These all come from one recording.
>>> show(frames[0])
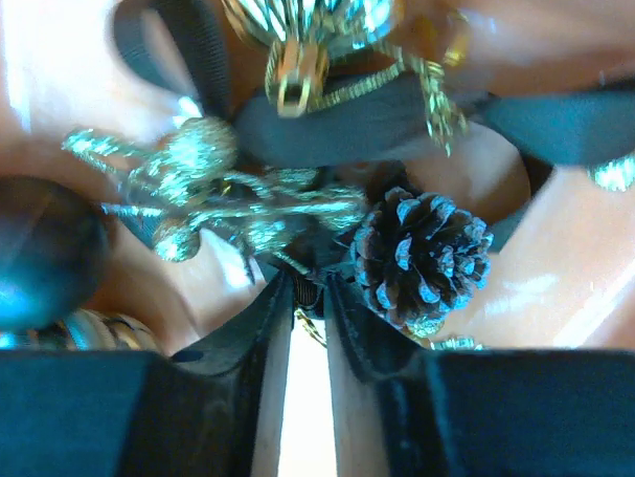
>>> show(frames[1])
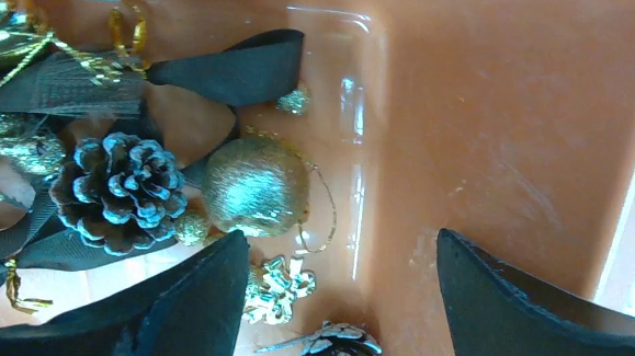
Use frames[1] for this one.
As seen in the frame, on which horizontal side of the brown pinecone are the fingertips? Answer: right
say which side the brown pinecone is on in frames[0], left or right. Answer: right
